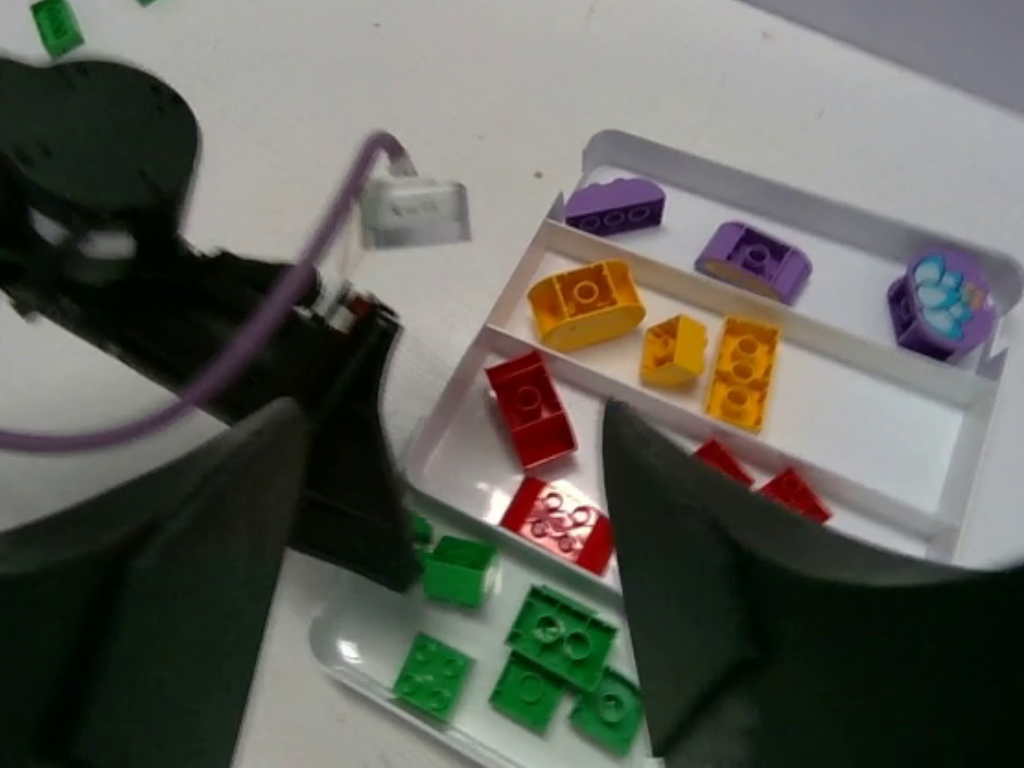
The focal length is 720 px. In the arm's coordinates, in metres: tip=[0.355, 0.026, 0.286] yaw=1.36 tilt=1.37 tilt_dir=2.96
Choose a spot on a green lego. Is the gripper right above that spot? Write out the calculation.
Green lego: pixel (435, 671)
Going straight down, the gripper lands at: (521, 590)
Error right in the image ≈ -0.044 m
Error up in the image ≈ -0.036 m
Image right, in the arm's axes = (cos(yaw), sin(yaw)) = (cos(1.36), sin(1.36)) = (0.209, 0.978)
Image up, in the arm's axes = (-sin(yaw), cos(yaw)) = (-0.978, 0.209)
Move = error right × image right + error up × image up = -0.044 × (0.209, 0.978) + (-0.036) × (-0.978, 0.209) = (0.026, -0.051) m
Target = tip + move = (0.355, 0.026) + (0.026, -0.051) = (0.381, -0.025) m
Length of the move = √(0.026² + (-0.051)²) = 0.057 m
Lined up (within 0.02 m)? 0.057 ≥ 0.02, so no
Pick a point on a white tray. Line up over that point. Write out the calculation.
White tray: pixel (881, 426)
Going straight down, the gripper lands at: (521, 590)
Error right in the image ≈ 0.201 m
Error up in the image ≈ 0.089 m
Image right, in the arm's axes = (cos(yaw), sin(yaw)) = (cos(1.36), sin(1.36)) = (0.209, 0.978)
Image up, in the arm's axes = (-sin(yaw), cos(yaw)) = (-0.978, 0.209)
Move = error right × image right + error up × image up = 0.201 × (0.209, 0.978) + 0.089 × (-0.978, 0.209) = (-0.045, 0.215) m
Target = tip + move = (0.355, 0.026) + (-0.045, 0.215) = (0.310, 0.241) m
Length of the move = √((-0.045)² + 0.215²) = 0.220 m
Lined up already (within 0.02 m)? 0.220 ≥ 0.02, so no
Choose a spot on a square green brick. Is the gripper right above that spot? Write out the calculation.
Square green brick: pixel (529, 693)
Going straight down, the gripper lands at: (521, 590)
Error right in the image ≈ 0.003 m
Error up in the image ≈ -0.045 m
Image right, in the arm's axes = (cos(yaw), sin(yaw)) = (cos(1.36), sin(1.36)) = (0.209, 0.978)
Image up, in the arm's axes = (-sin(yaw), cos(yaw)) = (-0.978, 0.209)
Move = error right × image right + error up × image up = 0.003 × (0.209, 0.978) + (-0.045) × (-0.978, 0.209) = (0.045, -0.006) m
Target = tip + move = (0.355, 0.026) + (0.045, -0.006) = (0.400, 0.020) m
Length of the move = √(0.045² + (-0.006)²) = 0.045 m
Lined up (within 0.02 m)? 0.045 ≥ 0.02, so no
